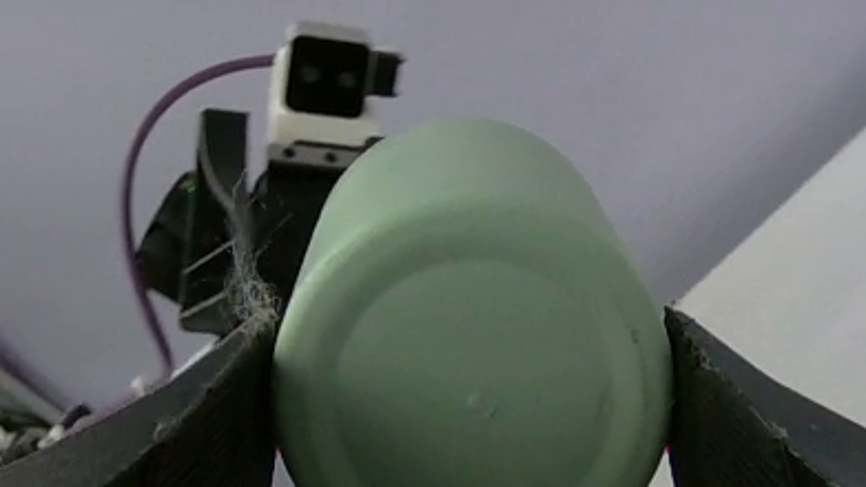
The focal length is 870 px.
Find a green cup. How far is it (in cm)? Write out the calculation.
Position in the image: (472, 359)
Opposite edges: (275, 353), (667, 353)
Span in pixels = 667 - 275 = 392 px
Actual span ≈ 5.7 cm
Distance = focal length · actual span / span in pixels = 870 · 5.7 / 392 = 12.7 cm
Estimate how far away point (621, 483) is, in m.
0.13
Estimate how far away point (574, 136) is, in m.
0.89
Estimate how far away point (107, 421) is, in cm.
9.8
